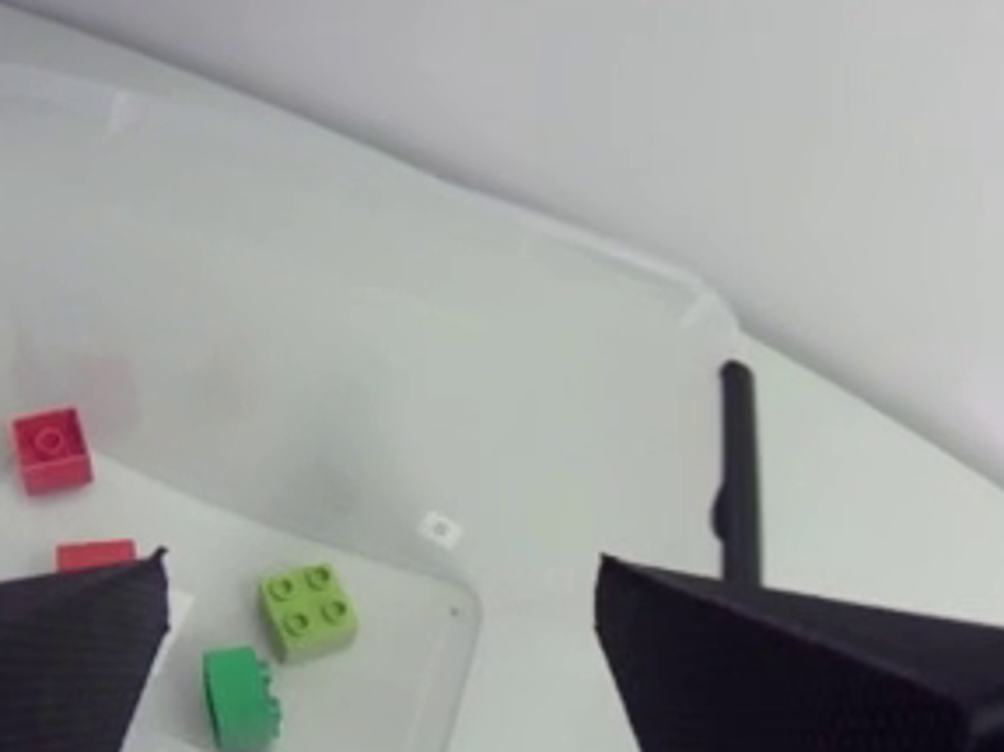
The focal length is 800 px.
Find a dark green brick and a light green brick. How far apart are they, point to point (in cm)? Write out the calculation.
Dark green brick: pixel (239, 701), depth ≈ 25.9 cm
Light green brick: pixel (320, 606), depth ≈ 30.9 cm
Offset in the image plane ≈ 3.3 cm
Depth offset = 30.9 - 25.9 = 5.0 cm
Total distance = √(offset in the image plane² + depth offset²) = √(3.3² + 5.0²) = 6.0 cm
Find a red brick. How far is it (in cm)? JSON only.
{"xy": [50, 442], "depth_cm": 33.9}
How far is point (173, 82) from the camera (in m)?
0.610
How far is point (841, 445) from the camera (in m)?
0.461
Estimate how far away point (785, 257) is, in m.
0.491
